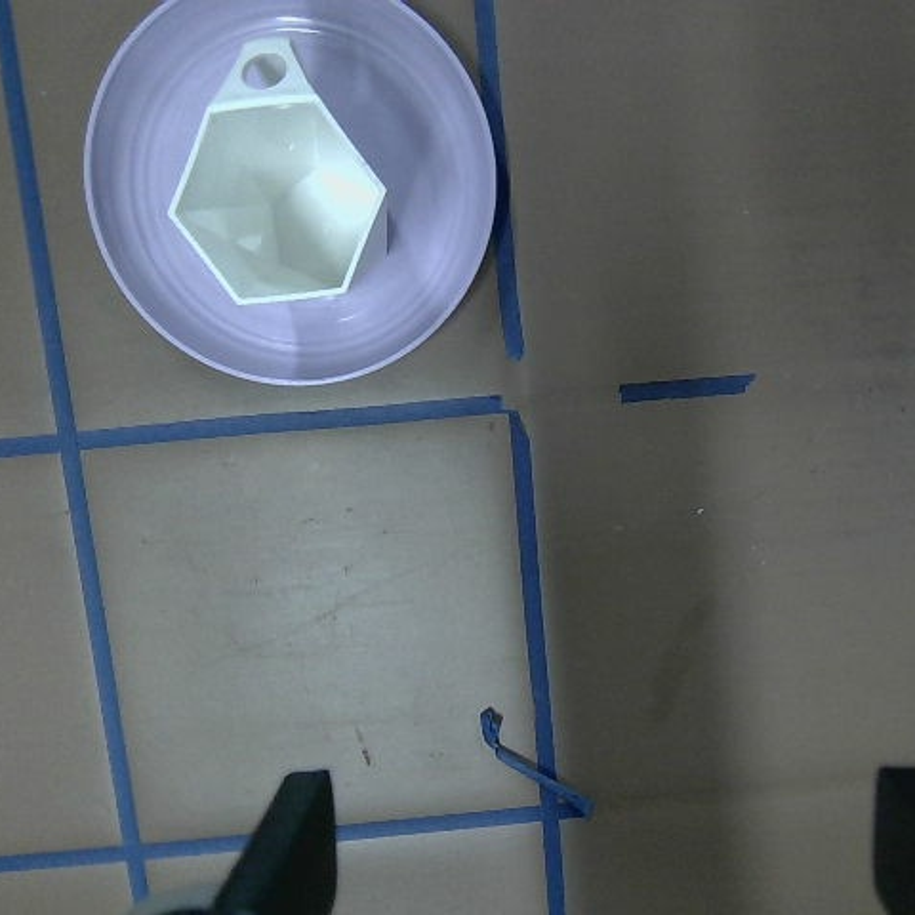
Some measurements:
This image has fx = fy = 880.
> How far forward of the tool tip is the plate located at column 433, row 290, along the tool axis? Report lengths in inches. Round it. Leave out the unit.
12
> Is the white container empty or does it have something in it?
It looks empty.
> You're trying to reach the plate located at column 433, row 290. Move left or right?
left
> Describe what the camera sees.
A white six-sided container with a holed tab sits on a round light purple dish, near the top left. The surface below is brownish grey and marked with strips of blue tape, one of which has a loose, twisted piece lying across it. Dark, blurry gripper parts show at the bottom left and right edges.
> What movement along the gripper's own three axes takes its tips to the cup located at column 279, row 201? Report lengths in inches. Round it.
left: 6 / up: 6 / forward: 12
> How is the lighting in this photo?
It is rather dim and uneven, with the right side of the surface looking darker than the left.
